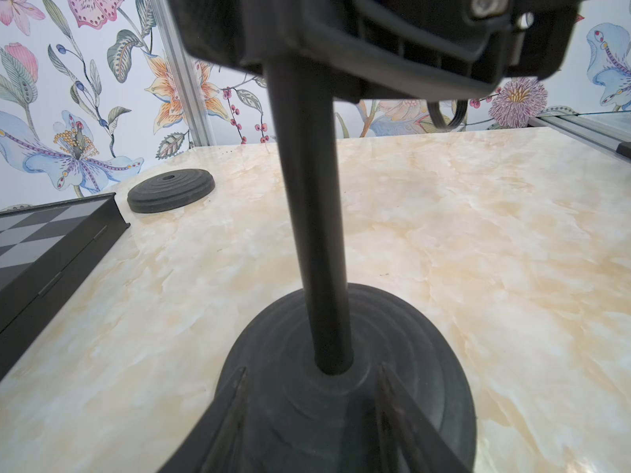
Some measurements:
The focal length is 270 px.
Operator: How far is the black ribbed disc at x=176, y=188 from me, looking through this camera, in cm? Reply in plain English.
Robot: Approximately 34.1 centimeters.
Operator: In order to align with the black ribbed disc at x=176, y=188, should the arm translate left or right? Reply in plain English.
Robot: The black ribbed disc at x=176, y=188? left.
